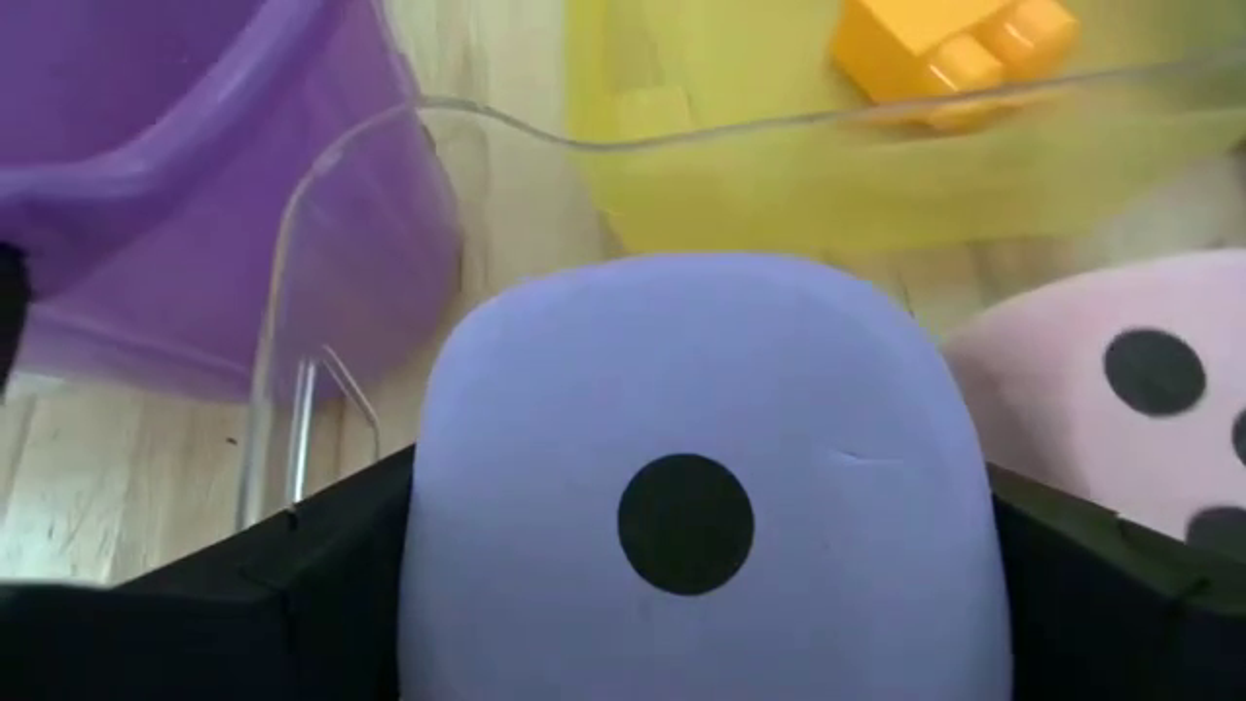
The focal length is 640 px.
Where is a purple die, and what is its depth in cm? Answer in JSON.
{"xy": [696, 516], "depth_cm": 7.5}
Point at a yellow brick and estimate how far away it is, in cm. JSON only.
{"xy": [956, 39], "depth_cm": 20.9}
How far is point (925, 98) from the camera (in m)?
0.209
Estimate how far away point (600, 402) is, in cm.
7.8
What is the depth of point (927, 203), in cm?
18.8
